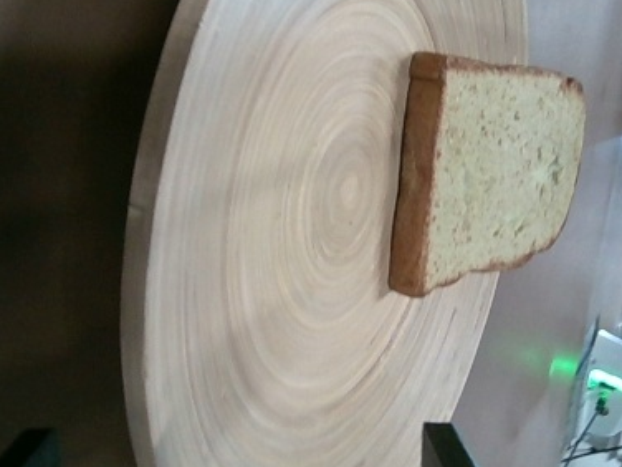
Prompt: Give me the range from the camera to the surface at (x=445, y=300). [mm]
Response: about 367 mm

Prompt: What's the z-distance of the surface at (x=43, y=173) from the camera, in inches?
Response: about 6.2 in

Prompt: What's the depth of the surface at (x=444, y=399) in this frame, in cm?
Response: about 37.0 cm

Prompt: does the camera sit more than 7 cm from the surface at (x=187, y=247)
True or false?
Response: true

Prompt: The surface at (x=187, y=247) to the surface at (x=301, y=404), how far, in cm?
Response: about 12.2 cm

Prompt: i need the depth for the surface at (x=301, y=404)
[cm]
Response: about 26.4 cm

